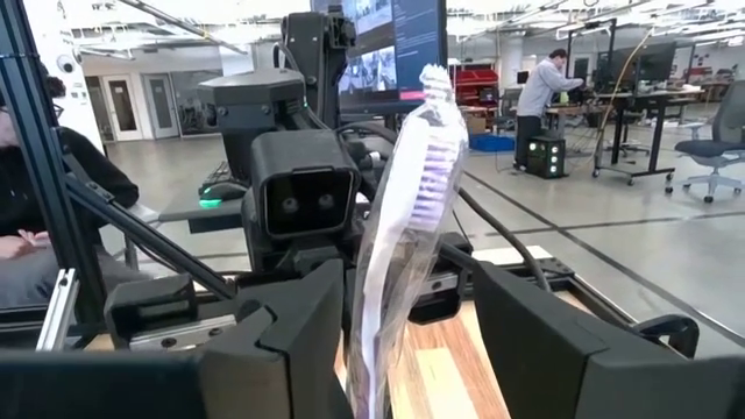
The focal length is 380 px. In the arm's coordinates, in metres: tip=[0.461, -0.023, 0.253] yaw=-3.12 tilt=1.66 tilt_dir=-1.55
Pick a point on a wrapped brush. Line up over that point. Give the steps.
Wrapped brush: at (414, 199)
Spot straight below the gripper: (408, 275)
Offset right in the image ≈ 0.002 m
Offset up in the image ≈ -0.002 m
Image right, in the arm's axes = (cos(yaw), sin(yaw)) = (cos(-3.12), sin(-3.12)) = (-1.000, -0.022)
Image up, in the arm's axes = (-sin(yaw), cos(yaw)) = (0.022, -1.000)
Move = offset right · image right + offset up · image up = 0.002 · (-1.000, -0.022) + (-0.002) · (0.022, -1.000) = (-0.002, 0.002) m
Goal = tip + move = (0.461, -0.023) + (-0.002, 0.002) = (0.459, -0.021) m
Length of the move = √((-0.002)² + 0.002²) = 0.003 m
Lined up already (within 0.02 m)? 0.003 < 0.02, so yes
